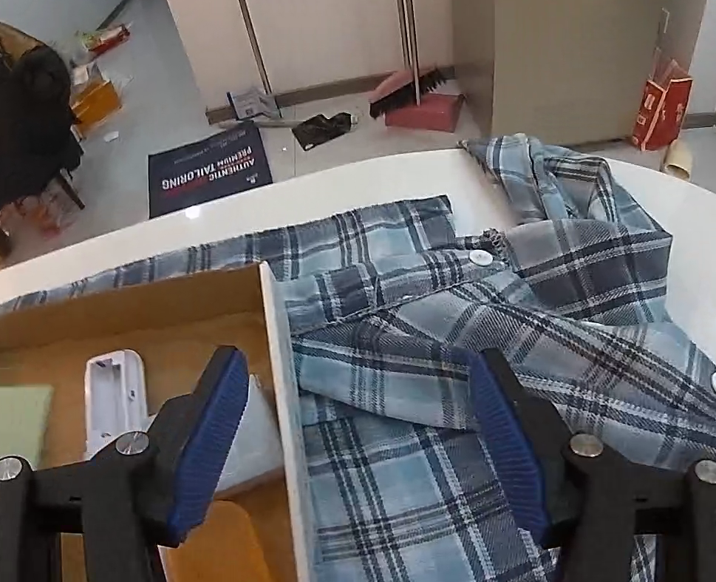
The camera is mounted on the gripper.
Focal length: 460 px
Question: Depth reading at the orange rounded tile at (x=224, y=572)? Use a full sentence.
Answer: The distance between the lens and the orange rounded tile at (x=224, y=572) is 15.9 cm.

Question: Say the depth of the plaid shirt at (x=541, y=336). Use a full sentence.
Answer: The z-distance from the camera to the plaid shirt at (x=541, y=336) is 18.7 cm.

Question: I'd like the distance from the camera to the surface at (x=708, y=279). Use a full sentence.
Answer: The z-distance from the camera to the surface at (x=708, y=279) is 21.9 cm.

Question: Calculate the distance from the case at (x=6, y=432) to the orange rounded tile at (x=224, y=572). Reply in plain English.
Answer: Straight-line distance, the case at (x=6, y=432) to the orange rounded tile at (x=224, y=572): 16.5 cm.

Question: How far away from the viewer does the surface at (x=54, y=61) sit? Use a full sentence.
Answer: Measured from the camera, the surface at (x=54, y=61) is 96.9 cm away.

